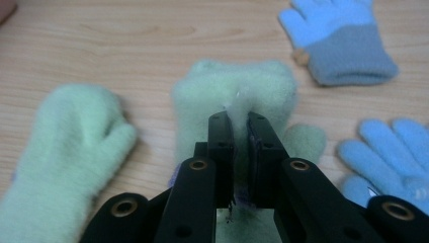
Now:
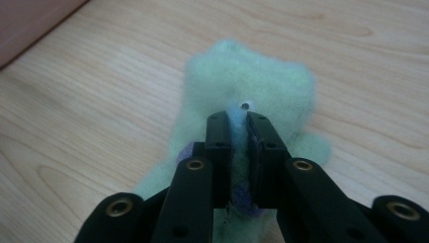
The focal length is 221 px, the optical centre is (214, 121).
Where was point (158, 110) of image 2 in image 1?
[14, 148]
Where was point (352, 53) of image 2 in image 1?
[179, 50]
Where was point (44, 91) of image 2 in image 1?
out of view
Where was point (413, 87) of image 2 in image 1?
[224, 62]
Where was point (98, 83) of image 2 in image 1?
out of view
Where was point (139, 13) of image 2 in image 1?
out of view
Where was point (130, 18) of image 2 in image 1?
out of view
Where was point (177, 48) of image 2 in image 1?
[34, 90]
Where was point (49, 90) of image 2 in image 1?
out of view
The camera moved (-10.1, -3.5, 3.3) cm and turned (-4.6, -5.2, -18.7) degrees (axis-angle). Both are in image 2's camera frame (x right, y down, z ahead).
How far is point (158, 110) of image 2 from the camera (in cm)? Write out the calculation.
In image 1: (14, 148)
Lens distortion: small
Corrected for the turn = (14, 148) rotated by (4.6, 5.2, 18.7) degrees = (51, 71)
Shift in x = 51 - 158 = -107 px
Pixels from centre = 51 - 214 = -163 px
Depth = (focal length × move right - pixels from centre × move ahead) / shift = (221 × (-10.1) - (-163) × 3.3) / (-107) = (-2232.1 - (-537.9)) / (-107) = -1694.2 / (-107) = 15.8 cm
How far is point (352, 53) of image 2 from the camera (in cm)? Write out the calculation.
In image 1: (179, 50)
Lens distortion: small
Corrected for the turn = (179, 50) rotated by (4.6, 5.2, 18.7) degrees = (226, 26)
Shift in x = 226 - 352 = -126 px
Pixels from centre = 226 - 214 = 12 px
Depth = (focal length × move right - pixels from centre × move ahead) / shift = (221 × (-10.1) - 12 × 3.3) / (-126) = (-2232.1 - 39.6) / (-126) = -2271.7 / (-126) = 18.0 cm
